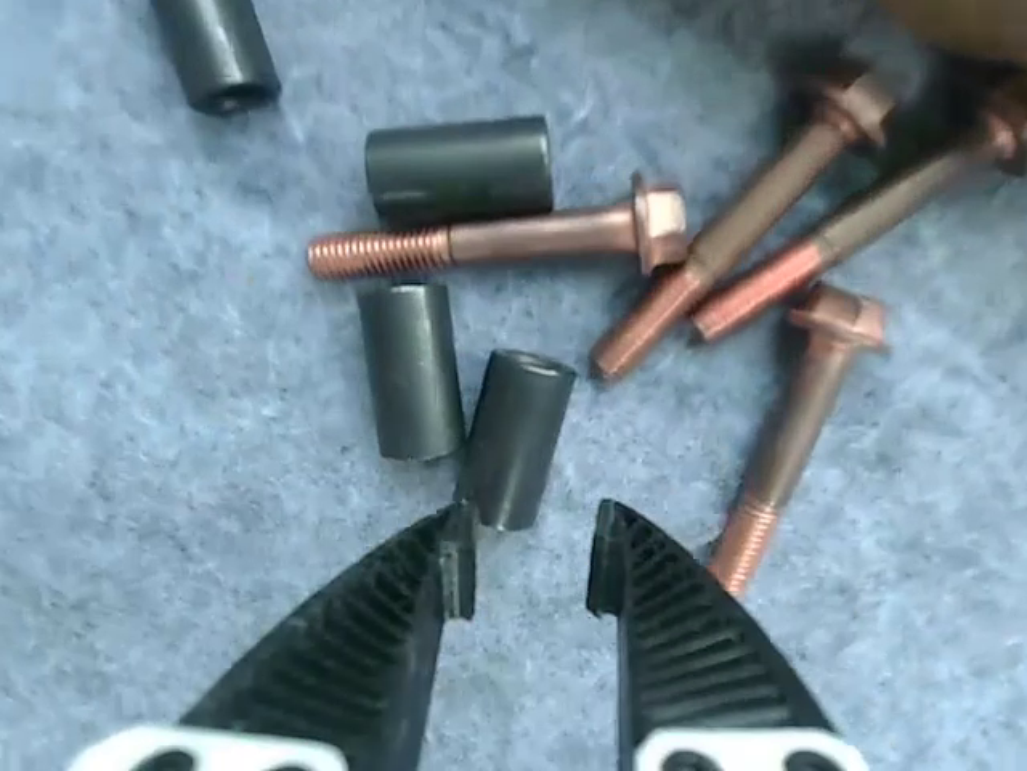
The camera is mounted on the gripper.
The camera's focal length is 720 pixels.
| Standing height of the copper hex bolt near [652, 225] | 17mm |
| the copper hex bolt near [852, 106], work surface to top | 15mm |
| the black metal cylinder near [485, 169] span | 33mm |
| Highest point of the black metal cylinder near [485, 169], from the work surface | 16mm |
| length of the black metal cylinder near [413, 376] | 34mm |
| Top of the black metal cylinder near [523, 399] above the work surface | 16mm |
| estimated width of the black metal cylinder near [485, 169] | 17mm |
